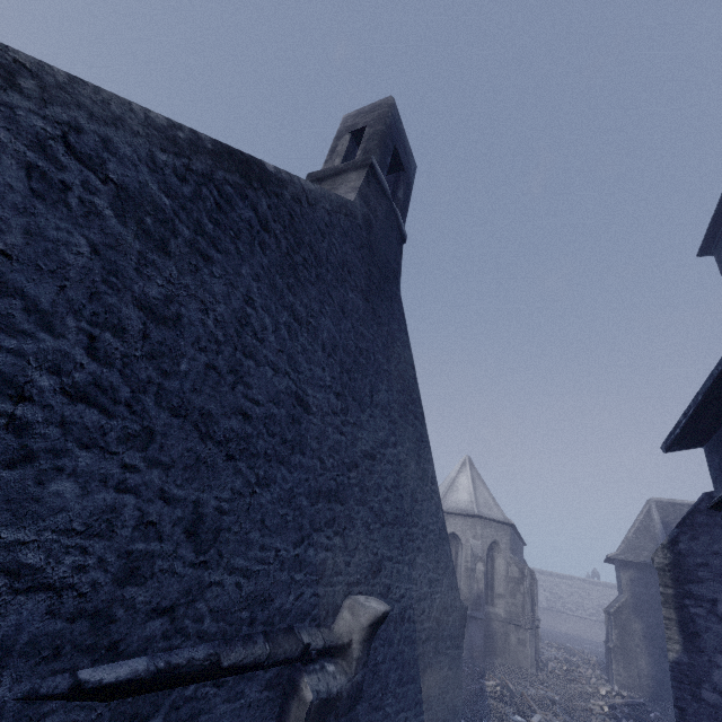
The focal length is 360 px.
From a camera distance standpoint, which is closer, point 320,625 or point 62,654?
point 62,654

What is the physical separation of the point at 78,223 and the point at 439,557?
7.91m

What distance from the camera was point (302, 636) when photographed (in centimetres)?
374

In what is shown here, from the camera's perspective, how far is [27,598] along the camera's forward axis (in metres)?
1.79

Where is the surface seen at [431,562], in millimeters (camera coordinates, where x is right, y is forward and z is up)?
(1376, 7043, -3929)

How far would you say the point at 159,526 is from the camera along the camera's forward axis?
242 centimetres

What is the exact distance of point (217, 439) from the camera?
2.89 m

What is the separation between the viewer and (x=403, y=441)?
6.41 m

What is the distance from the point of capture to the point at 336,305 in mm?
4773

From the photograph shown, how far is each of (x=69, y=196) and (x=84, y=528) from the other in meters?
1.84

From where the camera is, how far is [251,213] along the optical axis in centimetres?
331

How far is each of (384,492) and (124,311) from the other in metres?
4.53

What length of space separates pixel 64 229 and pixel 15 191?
241 millimetres

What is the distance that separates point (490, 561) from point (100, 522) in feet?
83.5

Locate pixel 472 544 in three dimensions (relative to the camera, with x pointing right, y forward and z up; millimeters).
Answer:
(6786, 22047, -11196)

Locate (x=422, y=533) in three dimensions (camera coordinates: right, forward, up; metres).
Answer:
(1.16, 6.79, -3.24)

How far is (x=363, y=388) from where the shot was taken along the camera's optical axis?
5.38 meters

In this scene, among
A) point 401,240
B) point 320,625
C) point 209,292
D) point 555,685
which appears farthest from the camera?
point 555,685

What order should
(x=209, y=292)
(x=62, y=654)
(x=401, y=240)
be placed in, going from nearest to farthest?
(x=62, y=654) < (x=209, y=292) < (x=401, y=240)

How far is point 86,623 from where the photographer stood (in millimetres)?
2025

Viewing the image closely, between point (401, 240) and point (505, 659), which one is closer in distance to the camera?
point (401, 240)

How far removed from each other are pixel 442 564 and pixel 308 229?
709cm
